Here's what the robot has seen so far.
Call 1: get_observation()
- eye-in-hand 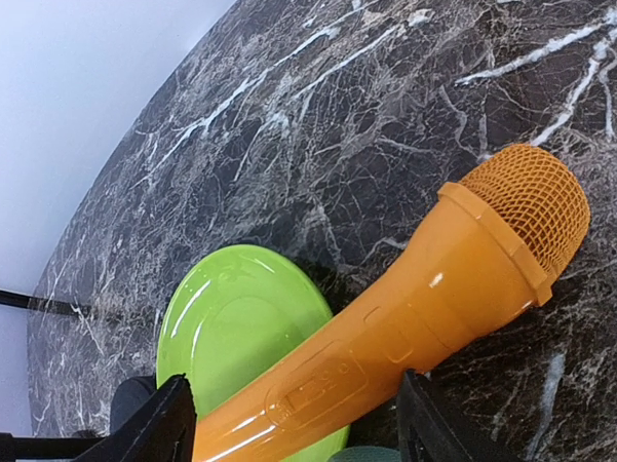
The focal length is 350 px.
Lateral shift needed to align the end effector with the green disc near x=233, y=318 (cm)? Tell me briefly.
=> Best guess: 3.6cm to the left.
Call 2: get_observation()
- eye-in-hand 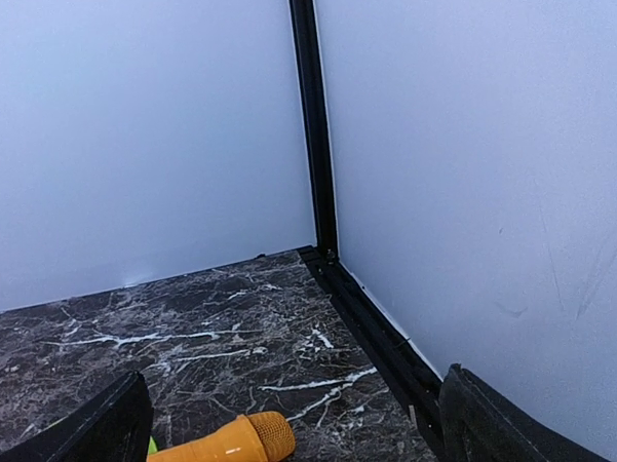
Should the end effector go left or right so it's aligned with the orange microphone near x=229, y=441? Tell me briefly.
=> I'm going with left.
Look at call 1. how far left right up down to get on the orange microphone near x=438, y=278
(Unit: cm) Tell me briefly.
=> Approximately 4.0cm to the right and 3.2cm up.
